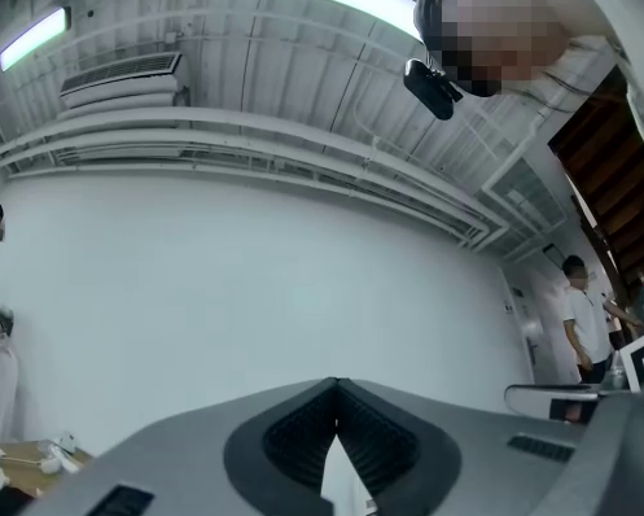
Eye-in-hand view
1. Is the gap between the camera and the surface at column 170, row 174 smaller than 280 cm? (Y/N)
Y
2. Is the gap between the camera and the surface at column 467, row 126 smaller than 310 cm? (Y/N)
Y
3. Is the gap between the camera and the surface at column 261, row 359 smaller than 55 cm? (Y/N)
N
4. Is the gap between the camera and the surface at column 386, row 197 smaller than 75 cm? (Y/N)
N
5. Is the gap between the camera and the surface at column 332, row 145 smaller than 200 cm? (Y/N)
Y
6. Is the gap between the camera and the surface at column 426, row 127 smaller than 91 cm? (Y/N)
N
